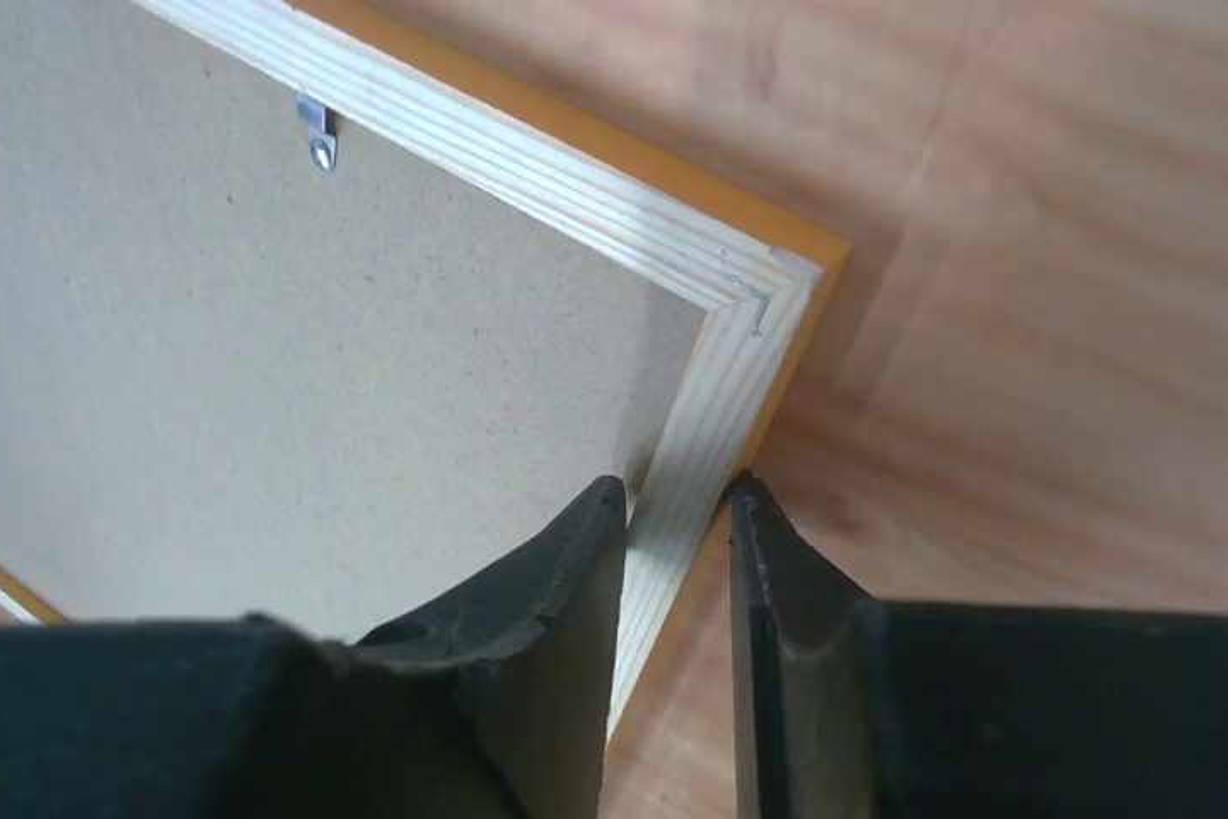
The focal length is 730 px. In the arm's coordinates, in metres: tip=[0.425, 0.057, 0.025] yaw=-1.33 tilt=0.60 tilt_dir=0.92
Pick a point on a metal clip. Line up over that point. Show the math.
Metal clip: pixel (314, 111)
Going straight down, the gripper lands at: (667, 493)
Gap right in the image ≈ -0.081 m
Gap up in the image ≈ 0.073 m
Image right, in the arm's axes = (cos(yaw), sin(yaw)) = (cos(-1.33), sin(-1.33)) = (0.238, -0.971)
Image up, in the arm's axes = (-sin(yaw), cos(yaw)) = (0.971, 0.238)
Move = gap right × image right + gap up × image up = -0.081 × (0.238, -0.971) + 0.073 × (0.971, 0.238) = (0.052, 0.096) m
Target = tip + move = (0.425, 0.057) + (0.052, 0.096) = (0.477, 0.153) m
Length of the move = √(0.052² + 0.096²) = 0.109 m
Already lined up (within 0.02 m)? 0.109 ≥ 0.02, so no
